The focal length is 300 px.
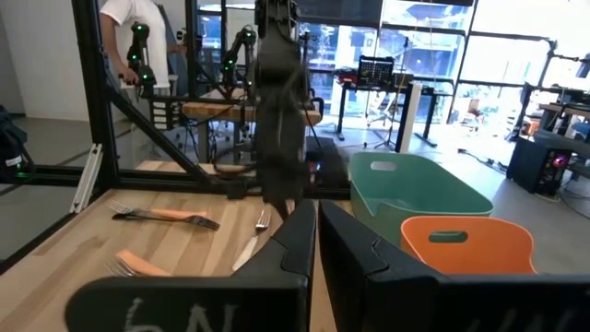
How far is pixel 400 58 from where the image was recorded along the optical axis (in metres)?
4.290

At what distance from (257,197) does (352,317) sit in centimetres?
64.7

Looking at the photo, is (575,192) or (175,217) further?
(575,192)

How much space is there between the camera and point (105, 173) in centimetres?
68.1

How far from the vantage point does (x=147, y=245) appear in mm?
508

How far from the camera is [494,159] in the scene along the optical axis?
3786 mm

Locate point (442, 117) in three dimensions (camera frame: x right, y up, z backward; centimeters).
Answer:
(226.2, 70.9, -451.9)

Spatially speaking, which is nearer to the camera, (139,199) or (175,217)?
(175,217)

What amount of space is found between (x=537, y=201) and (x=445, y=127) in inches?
75.13

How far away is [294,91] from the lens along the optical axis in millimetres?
375

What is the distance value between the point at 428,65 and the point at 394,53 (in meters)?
0.544

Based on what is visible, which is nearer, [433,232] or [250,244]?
[433,232]

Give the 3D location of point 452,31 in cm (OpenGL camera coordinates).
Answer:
(225.0, 188.0, -421.5)

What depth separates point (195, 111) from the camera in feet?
6.162

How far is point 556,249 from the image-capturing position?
2.099 metres

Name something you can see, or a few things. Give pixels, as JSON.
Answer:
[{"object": "person", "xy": [158, 55]}]

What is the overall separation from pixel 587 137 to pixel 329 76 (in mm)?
3040

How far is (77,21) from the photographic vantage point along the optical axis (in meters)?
0.567
